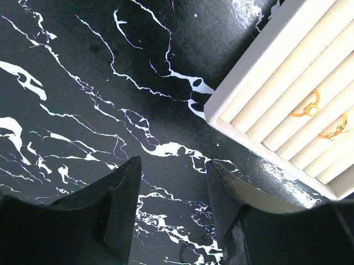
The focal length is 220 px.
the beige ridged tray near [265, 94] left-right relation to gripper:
right
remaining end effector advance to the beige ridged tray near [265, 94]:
0.034 m
